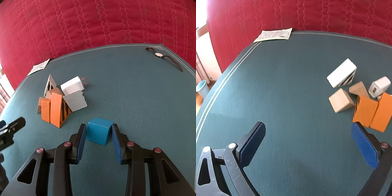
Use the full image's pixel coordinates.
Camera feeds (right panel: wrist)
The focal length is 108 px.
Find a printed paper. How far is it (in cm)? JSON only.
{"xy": [273, 36], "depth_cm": 36.3}
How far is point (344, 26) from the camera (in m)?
0.375
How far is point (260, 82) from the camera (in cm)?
20.9
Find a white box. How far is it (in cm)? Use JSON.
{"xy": [341, 73], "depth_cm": 19.0}
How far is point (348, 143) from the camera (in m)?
0.130
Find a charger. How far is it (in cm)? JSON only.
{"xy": [379, 86], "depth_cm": 15.9}
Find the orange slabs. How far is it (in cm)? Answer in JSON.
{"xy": [373, 111], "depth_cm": 13.9}
